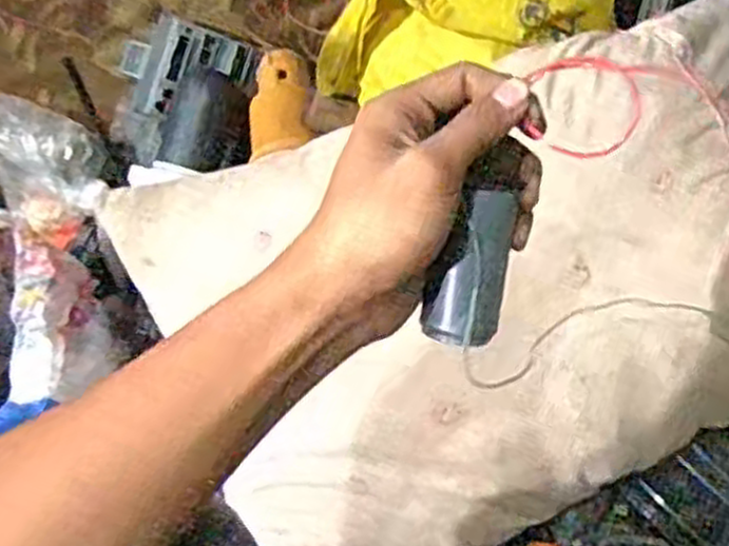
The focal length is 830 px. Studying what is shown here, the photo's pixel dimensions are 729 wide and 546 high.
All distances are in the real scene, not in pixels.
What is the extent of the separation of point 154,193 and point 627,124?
1.243 ft

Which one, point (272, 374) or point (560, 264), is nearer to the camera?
point (272, 374)

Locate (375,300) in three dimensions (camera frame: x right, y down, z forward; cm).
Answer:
(0.6, 1.1, 34.7)

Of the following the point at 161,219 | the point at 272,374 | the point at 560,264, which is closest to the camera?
the point at 272,374

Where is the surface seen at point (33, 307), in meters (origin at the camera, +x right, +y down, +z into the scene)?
(-0.264, 0.027, 0.721)

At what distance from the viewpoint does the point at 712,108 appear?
62.3 cm

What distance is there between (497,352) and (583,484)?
5.61 inches

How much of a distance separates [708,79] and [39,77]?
0.668 meters

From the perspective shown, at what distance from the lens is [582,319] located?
57.4cm

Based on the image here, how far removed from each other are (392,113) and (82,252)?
64.7cm

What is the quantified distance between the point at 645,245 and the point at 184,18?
56.3 cm

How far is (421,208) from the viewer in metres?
0.335

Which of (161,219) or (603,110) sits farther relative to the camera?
(161,219)

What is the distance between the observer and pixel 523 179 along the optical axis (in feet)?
1.223

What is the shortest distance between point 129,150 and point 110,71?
0.086 meters

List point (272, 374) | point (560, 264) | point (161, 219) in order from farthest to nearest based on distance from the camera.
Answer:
1. point (161, 219)
2. point (560, 264)
3. point (272, 374)

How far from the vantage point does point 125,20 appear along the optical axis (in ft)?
2.936

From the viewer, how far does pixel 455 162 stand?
339 mm

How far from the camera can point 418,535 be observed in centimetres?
62.7

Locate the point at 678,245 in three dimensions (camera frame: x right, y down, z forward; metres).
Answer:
(0.229, -0.020, 0.574)

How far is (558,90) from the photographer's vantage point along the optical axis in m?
0.627

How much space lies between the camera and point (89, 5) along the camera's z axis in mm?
882

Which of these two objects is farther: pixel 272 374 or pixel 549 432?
pixel 549 432
